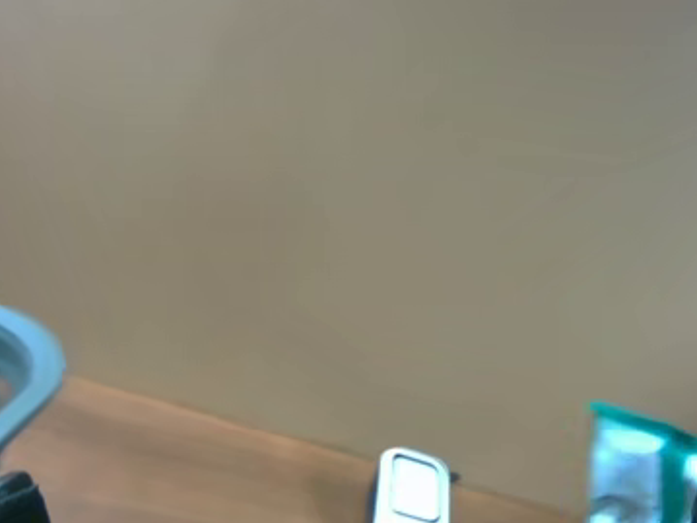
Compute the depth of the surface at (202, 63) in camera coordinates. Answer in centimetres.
67.3 centimetres
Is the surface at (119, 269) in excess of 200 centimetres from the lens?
No
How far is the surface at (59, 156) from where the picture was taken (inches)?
28.1 inches
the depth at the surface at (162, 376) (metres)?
0.834 metres
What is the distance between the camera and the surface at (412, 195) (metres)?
0.733 metres
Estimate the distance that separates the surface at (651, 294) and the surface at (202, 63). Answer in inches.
23.8 inches
